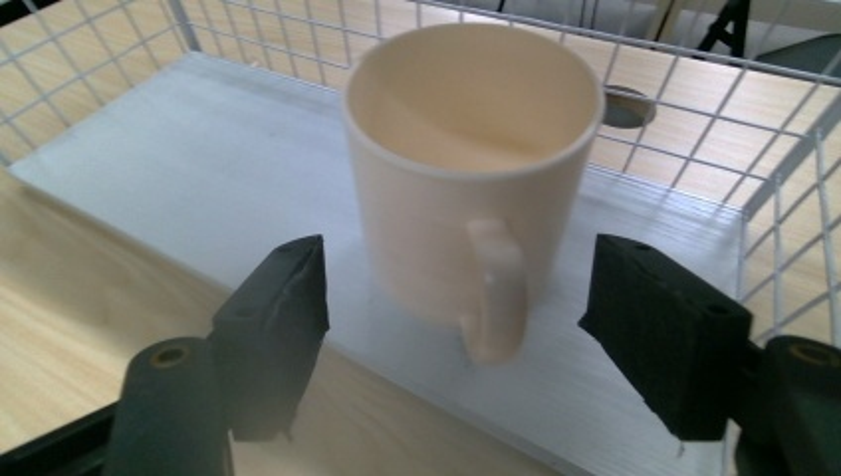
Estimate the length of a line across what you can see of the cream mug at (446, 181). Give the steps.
Physical size ≈ 11.1 cm
Opposite edges: (404, 307), (499, 27)
Size in the image = √((499 − 404)² + (307 − 27)²) = 296 px
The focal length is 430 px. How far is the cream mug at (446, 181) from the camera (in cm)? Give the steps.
Distance from the camera = focal length × physical size ÷ size in the image = 430 × 11.1 ÷ 296 = 16.1 cm
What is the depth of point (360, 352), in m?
0.178
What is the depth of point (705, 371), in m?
0.072
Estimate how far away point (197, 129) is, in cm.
27.6
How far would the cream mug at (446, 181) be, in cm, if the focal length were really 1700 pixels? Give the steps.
Distance from the camera = focal length × physical size ÷ size in the image = 1700 × 11.1 ÷ 296 = 63.8 cm
